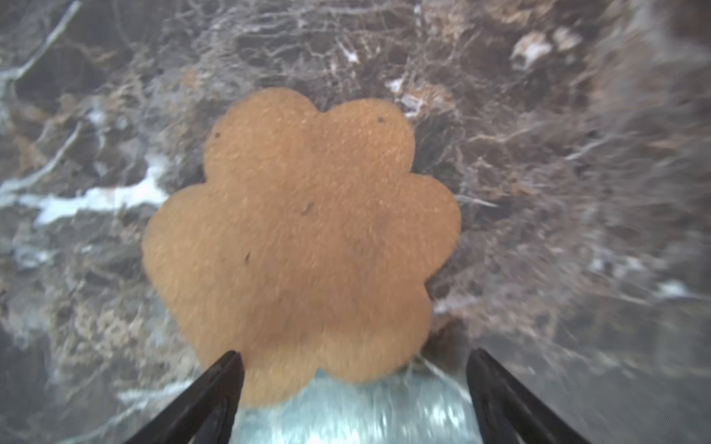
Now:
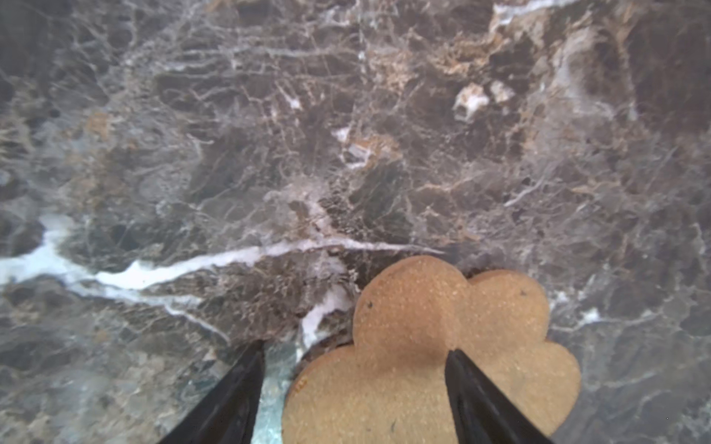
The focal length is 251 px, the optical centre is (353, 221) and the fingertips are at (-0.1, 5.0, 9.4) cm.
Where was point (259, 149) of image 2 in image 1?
[319, 100]
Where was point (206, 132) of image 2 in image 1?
[275, 84]
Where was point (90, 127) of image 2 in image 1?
[185, 82]
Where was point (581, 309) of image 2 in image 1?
[657, 279]
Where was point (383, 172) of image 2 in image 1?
[434, 122]
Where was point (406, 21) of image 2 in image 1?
out of view
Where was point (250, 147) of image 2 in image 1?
[311, 97]
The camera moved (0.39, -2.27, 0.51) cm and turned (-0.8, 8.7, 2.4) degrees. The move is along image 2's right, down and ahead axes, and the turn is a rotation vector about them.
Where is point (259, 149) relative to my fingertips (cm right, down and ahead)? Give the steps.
Match in image 1: (319, 100)
Lens distortion: small
Corrected for the turn = (319, 100) rotated by (0.8, -8.7, -2.4) degrees = (273, 94)
Shift in y = 94 − 149 = -55 px
Pixels from centre = 94 − 221 = -127 px
Depth = (focal length × move down − pixels from centre × move ahead) / shift = (251 × (-2.27) − (-127) × 0.51) / (-55) = (-569.77 − (-64.77)) / (-55) = -505 / (-55) = 9.2 cm
Right of the camera = (x − centre x) × depth / focal length = (259 − 353) × 9.2 / 251 = -3.4 cm
Down from the camera = (y − centre y) × depth / focal length = (149 − 221) × 9.2 / 251 = -2.6 cm
From the fingertips = (right, down, depth) − fingertips = (-3.4, -2.6, 9.2) − (-0.1, 5.0, 9.4) = (-3.3, -7.6, -0.2) cm
Between the fingers? no
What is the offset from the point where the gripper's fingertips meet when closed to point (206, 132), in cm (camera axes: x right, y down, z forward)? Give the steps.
Match in image 1: (275, 84)
Lens distortion: small
Corrected for the turn = (275, 84) rotated by (0.8, -8.7, -2.4) degrees = (224, 75)
Shift in y = 75 − 132 = -57 px
Pixels from centre = 75 − 221 = -146 px
Depth = (focal length × move down − pixels from centre × move ahead) / shift = (251 × (-2.27) − (-146) × 0.51) / (-57) = (-569.77 − (-74.46)) / (-57) = -495.31 / (-57) = 8.7 cm
Right of the camera ≈ -5.1 cm
Down from the camera ≈ -2.9 cm
From the fingertips = (right, down, depth) − fingertips = (-5.1, -2.9, 8.7) − (-0.1, 5.0, 9.4) = (-5.0, -7.9, -0.7) cm
Between the fingers? no
